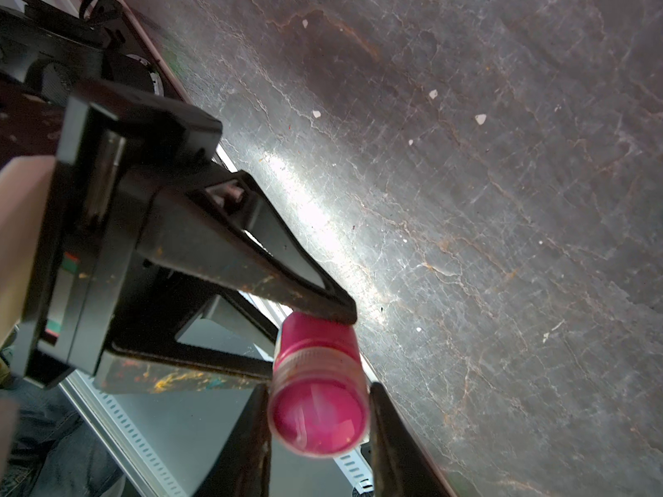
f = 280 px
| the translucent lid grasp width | 3.1 cm. |
